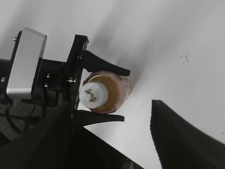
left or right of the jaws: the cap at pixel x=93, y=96 I'm going with left.
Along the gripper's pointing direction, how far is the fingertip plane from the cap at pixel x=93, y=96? That'd be 5.6 cm.
